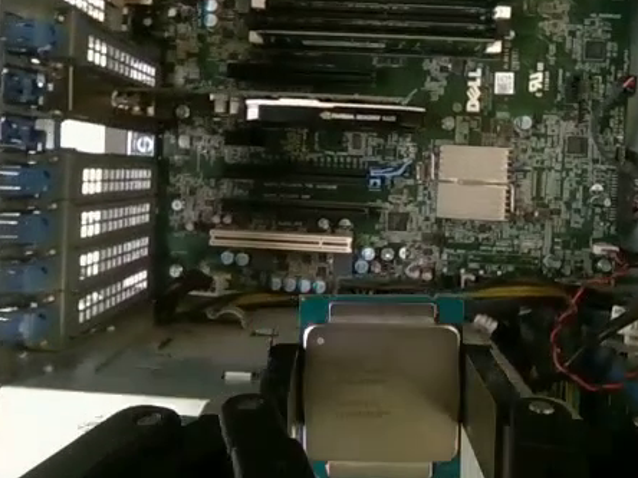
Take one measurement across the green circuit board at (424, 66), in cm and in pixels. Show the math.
Actual span ≈ 28.0 cm
Edge pixels: (173, 66), (628, 66)
Span in pixels = 628 - 173 = 455 px
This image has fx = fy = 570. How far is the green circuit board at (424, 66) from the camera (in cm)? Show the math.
Distance from the camera = focal length × actual span / span in pixels = 570 × 28.0 / 455 = 35.1 cm
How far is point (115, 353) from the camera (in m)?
0.253
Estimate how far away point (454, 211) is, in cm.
34.3
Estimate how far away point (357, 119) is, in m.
0.280
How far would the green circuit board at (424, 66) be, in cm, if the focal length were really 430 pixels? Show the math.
Distance from the camera = focal length × actual span / span in pixels = 430 × 28.0 / 455 = 26.5 cm
